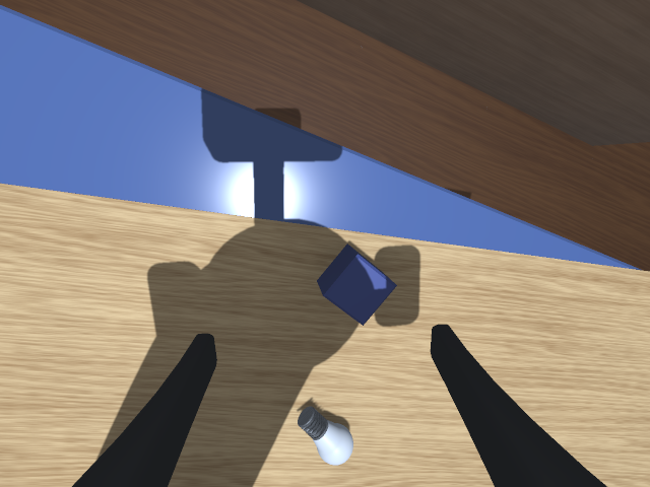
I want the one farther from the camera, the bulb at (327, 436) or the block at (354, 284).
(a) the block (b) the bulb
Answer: (b)
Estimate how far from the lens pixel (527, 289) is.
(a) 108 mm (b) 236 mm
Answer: (b)
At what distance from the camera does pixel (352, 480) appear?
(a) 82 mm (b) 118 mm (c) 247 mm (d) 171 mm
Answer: (c)
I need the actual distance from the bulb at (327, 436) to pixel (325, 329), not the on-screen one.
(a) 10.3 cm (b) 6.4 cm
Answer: (b)
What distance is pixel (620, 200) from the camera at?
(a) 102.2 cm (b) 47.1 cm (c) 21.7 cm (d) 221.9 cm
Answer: (a)
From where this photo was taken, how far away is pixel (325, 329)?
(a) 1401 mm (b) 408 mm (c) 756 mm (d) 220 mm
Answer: (d)
